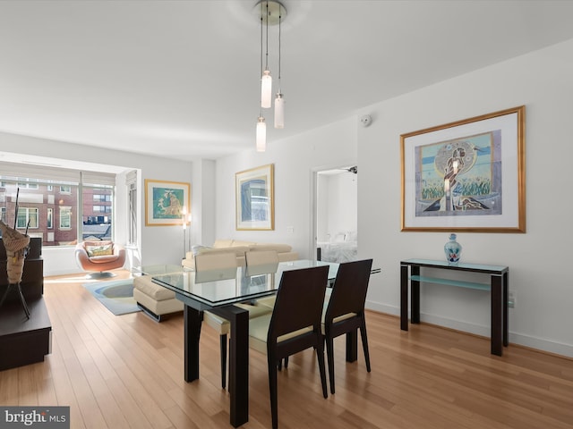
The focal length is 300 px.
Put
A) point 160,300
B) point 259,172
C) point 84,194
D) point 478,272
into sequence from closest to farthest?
1. point 478,272
2. point 160,300
3. point 259,172
4. point 84,194

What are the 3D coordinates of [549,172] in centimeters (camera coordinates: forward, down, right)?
(263, -37, 229)

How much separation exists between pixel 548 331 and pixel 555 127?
177 cm

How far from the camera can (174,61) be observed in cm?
282

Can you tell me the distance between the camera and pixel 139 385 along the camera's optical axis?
2.14m

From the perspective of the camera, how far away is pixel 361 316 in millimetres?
2393

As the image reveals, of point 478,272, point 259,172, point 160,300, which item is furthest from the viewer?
point 259,172

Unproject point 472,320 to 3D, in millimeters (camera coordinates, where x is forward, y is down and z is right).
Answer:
(3057, 1073, 1879)

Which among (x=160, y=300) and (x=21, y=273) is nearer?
(x=21, y=273)

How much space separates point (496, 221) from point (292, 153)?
10.7ft

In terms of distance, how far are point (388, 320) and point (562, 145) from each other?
238 centimetres

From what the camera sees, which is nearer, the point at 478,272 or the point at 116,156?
the point at 478,272

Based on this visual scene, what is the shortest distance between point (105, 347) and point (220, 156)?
16.1 ft

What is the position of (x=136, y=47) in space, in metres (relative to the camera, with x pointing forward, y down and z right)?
(2.60, -1.43, -1.29)

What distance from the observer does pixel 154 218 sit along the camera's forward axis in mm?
6793

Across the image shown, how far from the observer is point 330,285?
2305 mm

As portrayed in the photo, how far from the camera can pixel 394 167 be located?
3.68 metres

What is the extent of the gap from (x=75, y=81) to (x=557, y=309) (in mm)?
5128

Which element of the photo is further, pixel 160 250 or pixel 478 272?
pixel 160 250

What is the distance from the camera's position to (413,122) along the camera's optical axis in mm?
3512

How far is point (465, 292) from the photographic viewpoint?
122 inches

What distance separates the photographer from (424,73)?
3.08 m

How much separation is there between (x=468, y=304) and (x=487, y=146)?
1.60 metres
